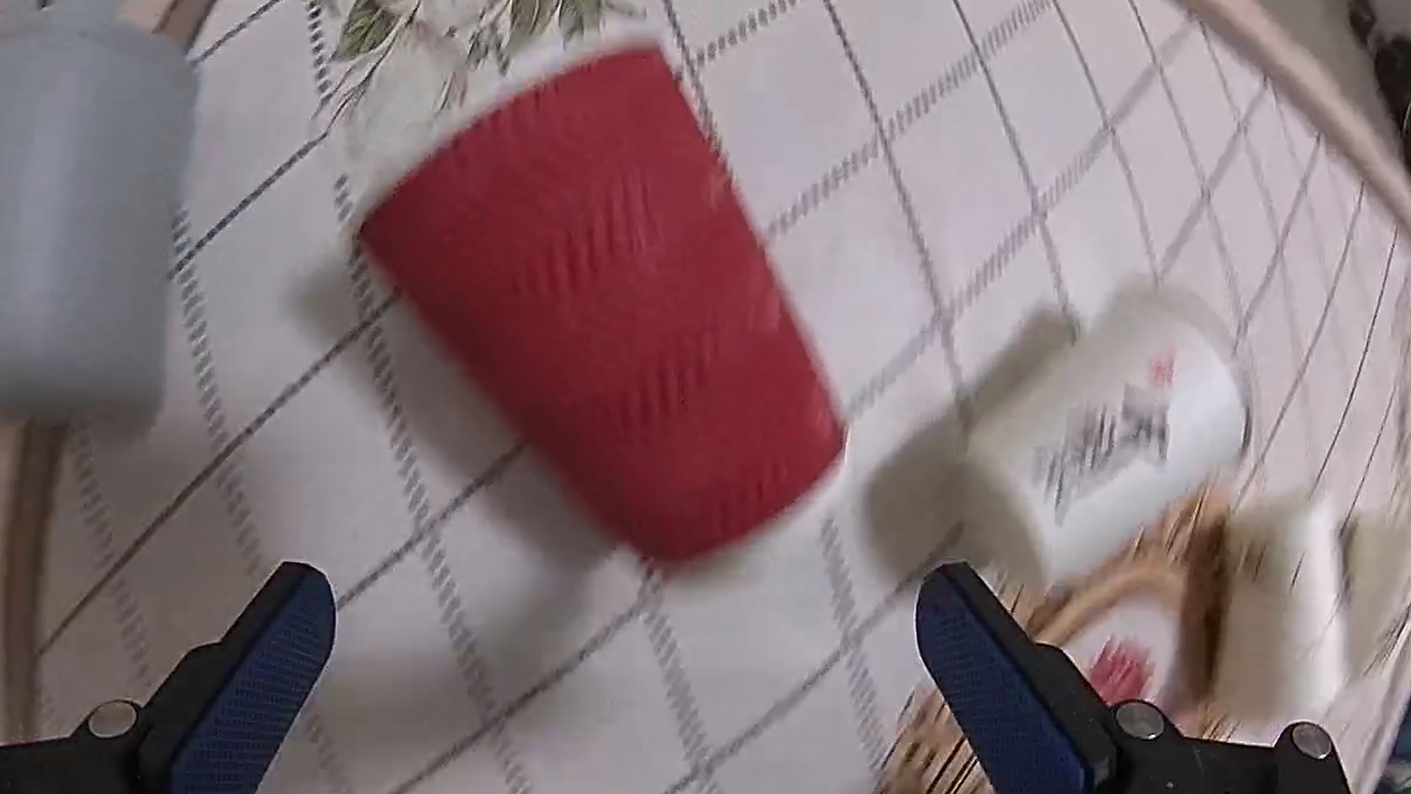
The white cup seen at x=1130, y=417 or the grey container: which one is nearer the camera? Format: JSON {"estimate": "grey container"}
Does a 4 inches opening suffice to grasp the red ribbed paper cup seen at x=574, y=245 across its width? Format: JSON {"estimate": true}
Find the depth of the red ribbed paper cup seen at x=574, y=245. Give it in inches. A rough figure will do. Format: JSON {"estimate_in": 6}
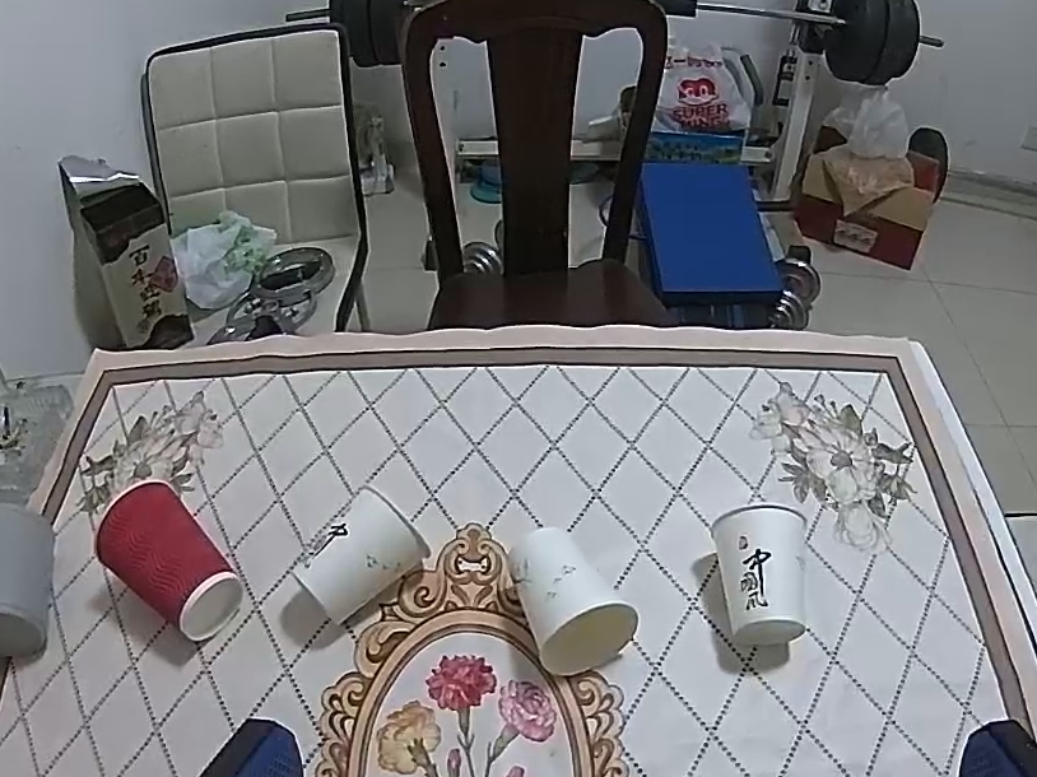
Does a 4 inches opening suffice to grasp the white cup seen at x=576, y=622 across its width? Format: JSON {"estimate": true}
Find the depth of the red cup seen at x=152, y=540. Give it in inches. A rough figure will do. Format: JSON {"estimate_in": 20}
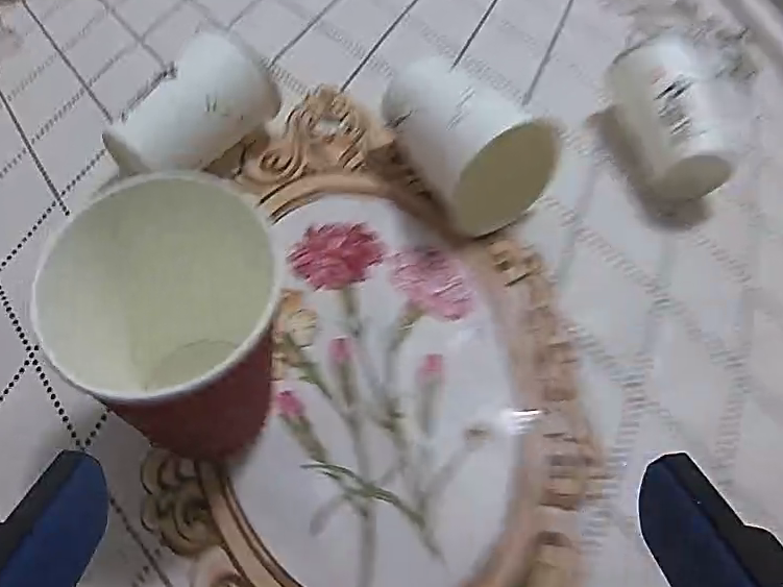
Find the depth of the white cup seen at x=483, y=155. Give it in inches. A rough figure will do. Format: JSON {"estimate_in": 12}
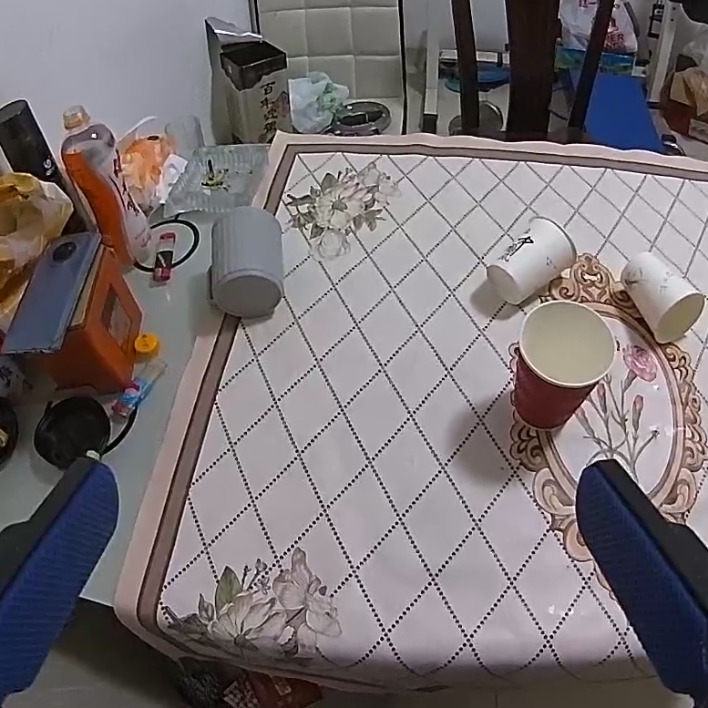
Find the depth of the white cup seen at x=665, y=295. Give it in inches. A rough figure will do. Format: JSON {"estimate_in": 21}
